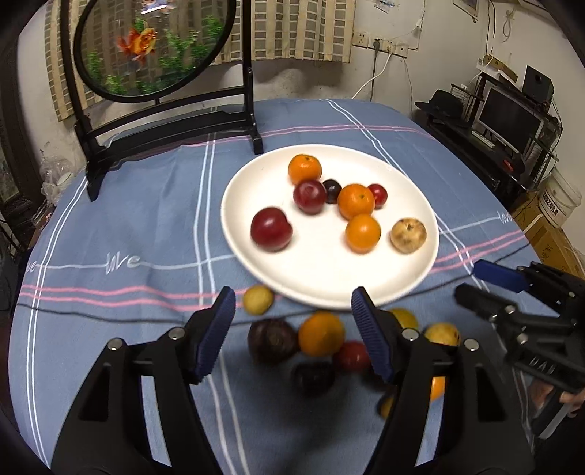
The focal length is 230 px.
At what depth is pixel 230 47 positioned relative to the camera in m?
0.680

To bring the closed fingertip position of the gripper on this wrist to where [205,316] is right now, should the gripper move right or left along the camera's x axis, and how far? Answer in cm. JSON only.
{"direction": "left", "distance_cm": 3.8}

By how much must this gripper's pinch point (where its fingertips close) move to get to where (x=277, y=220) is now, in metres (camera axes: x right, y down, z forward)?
(-0.013, -0.045, 0.079)

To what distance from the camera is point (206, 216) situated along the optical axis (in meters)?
0.264

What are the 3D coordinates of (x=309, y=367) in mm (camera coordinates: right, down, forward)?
(13, 105, 152)

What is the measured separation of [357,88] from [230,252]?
111.3cm

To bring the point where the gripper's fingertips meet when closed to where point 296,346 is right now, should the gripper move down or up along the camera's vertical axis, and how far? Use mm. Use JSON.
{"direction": "down", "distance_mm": 57}

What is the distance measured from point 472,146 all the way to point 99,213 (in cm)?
136.6

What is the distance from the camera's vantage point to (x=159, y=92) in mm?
286

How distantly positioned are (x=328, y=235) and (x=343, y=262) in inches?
1.45

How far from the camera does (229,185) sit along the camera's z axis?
252 millimetres

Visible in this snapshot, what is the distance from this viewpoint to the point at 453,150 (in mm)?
839

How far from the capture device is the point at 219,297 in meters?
0.103

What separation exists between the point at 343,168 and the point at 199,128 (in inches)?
10.80

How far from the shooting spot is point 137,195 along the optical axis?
0.289 meters

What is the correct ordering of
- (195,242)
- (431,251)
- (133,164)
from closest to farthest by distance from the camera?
1. (431,251)
2. (195,242)
3. (133,164)

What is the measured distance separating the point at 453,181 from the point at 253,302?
1.268ft

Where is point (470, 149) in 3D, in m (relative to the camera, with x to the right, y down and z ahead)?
(0.860, -0.400, 0.778)

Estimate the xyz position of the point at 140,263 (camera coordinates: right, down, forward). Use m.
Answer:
(-0.170, 0.036, 0.208)

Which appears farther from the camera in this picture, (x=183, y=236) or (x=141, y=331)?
(x=183, y=236)

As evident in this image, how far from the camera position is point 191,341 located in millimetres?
72

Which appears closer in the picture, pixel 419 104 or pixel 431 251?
pixel 431 251

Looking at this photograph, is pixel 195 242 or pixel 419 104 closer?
pixel 195 242

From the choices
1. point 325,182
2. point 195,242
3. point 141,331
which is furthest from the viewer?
point 325,182

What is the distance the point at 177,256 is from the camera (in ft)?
0.751

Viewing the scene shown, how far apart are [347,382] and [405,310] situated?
0.078 m

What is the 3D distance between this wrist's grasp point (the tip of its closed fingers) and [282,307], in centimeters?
7.5
